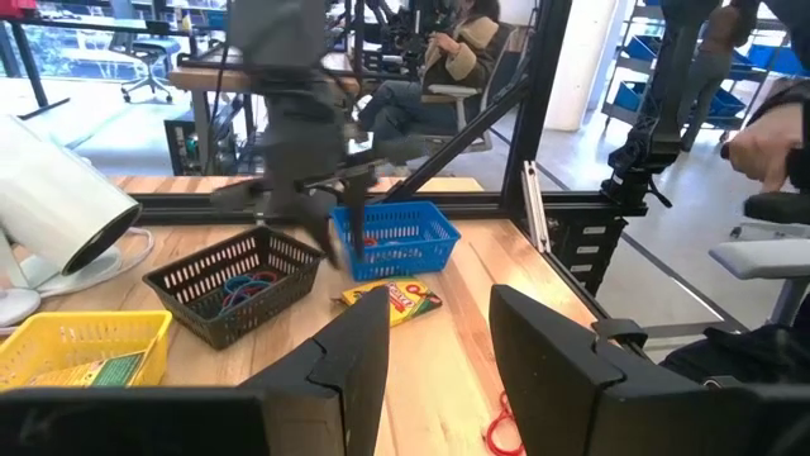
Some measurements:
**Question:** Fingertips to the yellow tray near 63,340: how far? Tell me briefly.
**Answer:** roughly 40.4 cm

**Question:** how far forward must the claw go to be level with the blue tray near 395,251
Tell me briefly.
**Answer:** About 37.6 cm along the axis.

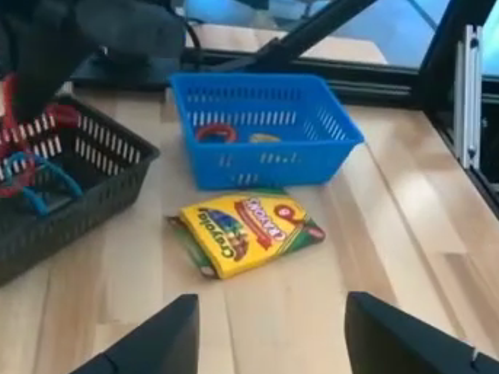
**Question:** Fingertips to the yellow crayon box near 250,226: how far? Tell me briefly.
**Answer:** roughly 26.8 cm

